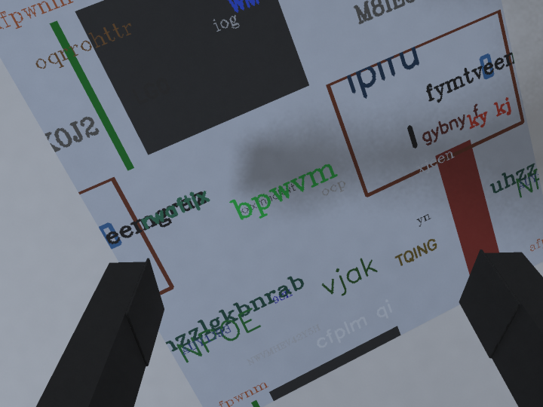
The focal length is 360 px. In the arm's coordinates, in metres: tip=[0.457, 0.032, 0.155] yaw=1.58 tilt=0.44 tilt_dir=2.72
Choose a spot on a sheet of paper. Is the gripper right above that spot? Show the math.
Sheet of paper: at (286, 166)
Going straight down, the gripper lands at: (267, 220)
Offset right in the picture ≈ 0.010 m
Offset up in the picture ≈ 0.025 m
Picture right, in the arm's axes = (cos(yaw), sin(yaw)) = (cos(1.58), sin(1.58)) = (-0.009, 1.000)
Picture up, in the arm's axes = (-sin(yaw), cos(yaw)) = (-1.000, -0.009)
Move = offset right * picture right + offset up * picture up = 0.010 * (-0.009, 1.000) + 0.025 * (-1.000, -0.009) = (-0.025, 0.010) m
Target = tip + move = (0.457, 0.032) + (-0.025, 0.010) = (0.432, 0.042) m
Length of the move = sqrt((-0.025)^2 + 0.010^2) = 0.027 m
Lined up (within 0.02 m)? 0.027 >= 0.02, so no
